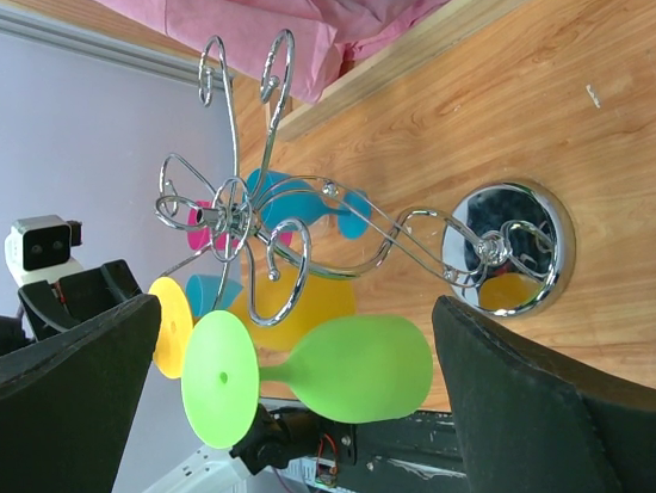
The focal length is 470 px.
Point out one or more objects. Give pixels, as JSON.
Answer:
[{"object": "wine glass rack", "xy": [249, 208]}]

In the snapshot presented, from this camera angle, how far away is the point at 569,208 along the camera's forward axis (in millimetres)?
448

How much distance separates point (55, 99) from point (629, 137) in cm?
95.4

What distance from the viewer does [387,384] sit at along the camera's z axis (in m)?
0.322

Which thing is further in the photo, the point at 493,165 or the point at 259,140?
the point at 259,140

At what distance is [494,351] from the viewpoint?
102 millimetres

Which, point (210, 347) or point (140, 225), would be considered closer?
point (210, 347)

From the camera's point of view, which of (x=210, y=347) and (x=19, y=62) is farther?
(x=19, y=62)

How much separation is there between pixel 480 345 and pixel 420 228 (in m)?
0.496

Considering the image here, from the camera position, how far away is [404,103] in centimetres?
63.1

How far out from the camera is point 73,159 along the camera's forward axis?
0.888 metres

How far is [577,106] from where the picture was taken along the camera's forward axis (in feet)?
1.469

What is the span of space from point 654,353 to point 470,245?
0.188 meters

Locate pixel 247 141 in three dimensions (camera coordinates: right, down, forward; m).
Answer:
(-0.174, -0.226, 0.997)

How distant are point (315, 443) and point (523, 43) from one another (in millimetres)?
601

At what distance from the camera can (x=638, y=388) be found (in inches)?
3.14

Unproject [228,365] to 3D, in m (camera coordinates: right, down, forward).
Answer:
(-0.056, 0.067, 0.260)

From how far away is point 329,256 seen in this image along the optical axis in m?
0.743
